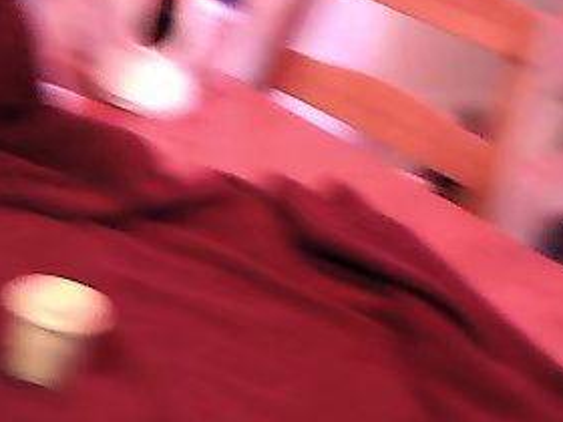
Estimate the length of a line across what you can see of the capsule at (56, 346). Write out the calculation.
Actual size ≈ 5.1 cm
Opposite edges: (56, 276), (56, 388)
Size in the image = 388 − 276 = 112 px
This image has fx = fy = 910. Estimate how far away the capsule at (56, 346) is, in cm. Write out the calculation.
Distance from the camera = focal length × actual size ÷ size in the image = 910 × 5.1 ÷ 112 = 41.4 cm
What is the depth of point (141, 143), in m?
0.569
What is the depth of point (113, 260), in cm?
51.7
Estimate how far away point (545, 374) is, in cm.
51.6
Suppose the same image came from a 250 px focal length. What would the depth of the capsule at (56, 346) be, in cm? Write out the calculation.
Distance from the camera = focal length × actual size ÷ size in the image = 250 × 5.1 ÷ 112 = 11.4 cm
